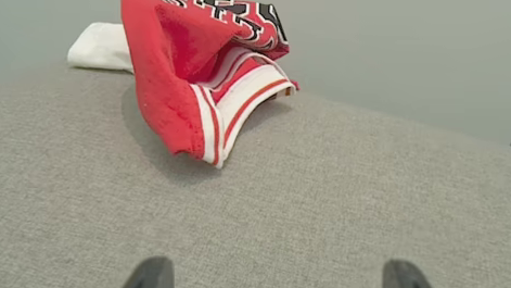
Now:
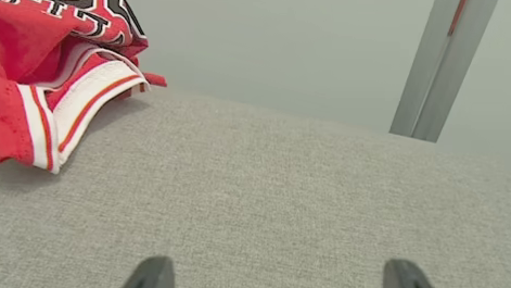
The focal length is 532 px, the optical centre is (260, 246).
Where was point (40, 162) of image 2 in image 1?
[209, 156]
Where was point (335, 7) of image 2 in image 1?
[467, 18]
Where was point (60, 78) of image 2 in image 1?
[215, 79]
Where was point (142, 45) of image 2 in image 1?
[283, 50]
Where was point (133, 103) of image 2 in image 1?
[278, 106]
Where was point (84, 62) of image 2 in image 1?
[239, 65]
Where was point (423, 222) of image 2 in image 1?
out of view
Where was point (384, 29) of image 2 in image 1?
out of view
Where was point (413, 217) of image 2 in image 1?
out of view
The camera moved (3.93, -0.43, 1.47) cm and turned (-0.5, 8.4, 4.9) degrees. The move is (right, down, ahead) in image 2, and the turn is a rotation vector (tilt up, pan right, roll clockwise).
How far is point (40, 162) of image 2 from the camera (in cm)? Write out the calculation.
Match in image 1: (209, 156)
Lens distortion: small
Without the rotation = (209, 156) rotated by (0.5, -8.4, -4.9) degrees = (121, 157)
Disparity in x = 121 - 40 = 81 px
Pixels from centre = 121 - 260 = -139 px
Depth = (focal length * move right - pixels from centre * move ahead) / disparity = (532 * 3.93 - (-139) * 1.47) / 81 = (2090.76 - (-204.33)) / 81 = 2295.09 / 81 = 28.3 cm
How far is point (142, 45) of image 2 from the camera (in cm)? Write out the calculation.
Match in image 1: (283, 50)
Lens distortion: small
Without the rotation = (283, 50) rotated by (0.5, -8.4, -4.9) degrees = (188, 45)
Disparity in x = 188 - 142 = 46 px
Pixels from centre = 188 - 260 = -72 px
Depth = (focal length * move right - pixels from centre * move ahead) / disparity = (532 * 3.93 - (-72) * 1.47) / 46 = (2090.76 - (-105.84)) / 46 = 2196.6 / 46 = 47.8 cm
